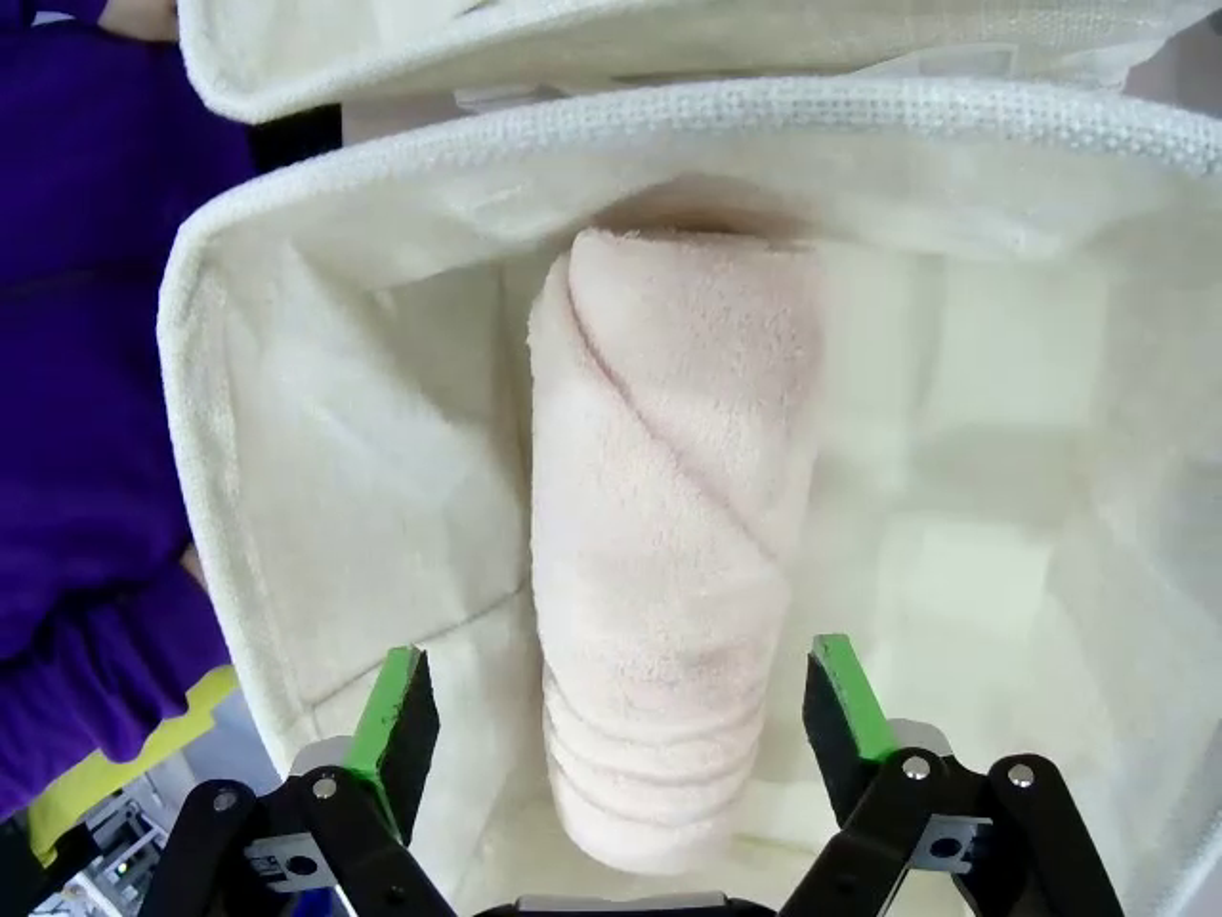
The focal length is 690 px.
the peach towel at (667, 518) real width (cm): 6.6
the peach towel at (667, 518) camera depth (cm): 15.7
